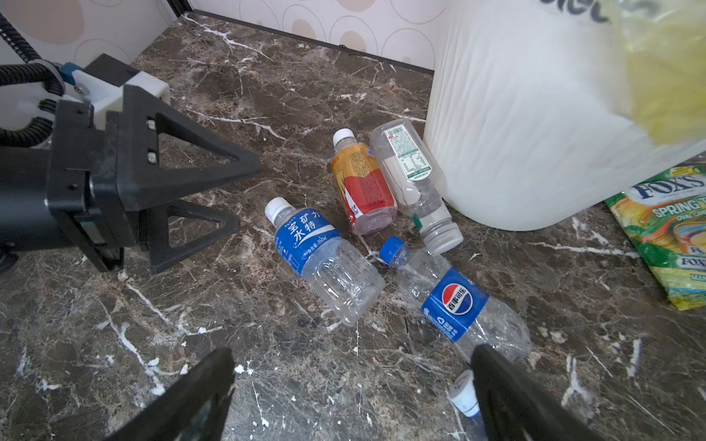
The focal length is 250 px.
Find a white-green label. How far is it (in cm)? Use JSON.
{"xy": [415, 164], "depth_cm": 28.6}
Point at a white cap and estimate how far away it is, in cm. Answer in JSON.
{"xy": [462, 392], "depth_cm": 21.6}
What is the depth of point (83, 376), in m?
0.278
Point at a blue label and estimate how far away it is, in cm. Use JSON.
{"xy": [454, 304], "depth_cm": 22.8}
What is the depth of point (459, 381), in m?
0.233
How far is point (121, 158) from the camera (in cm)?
12.2
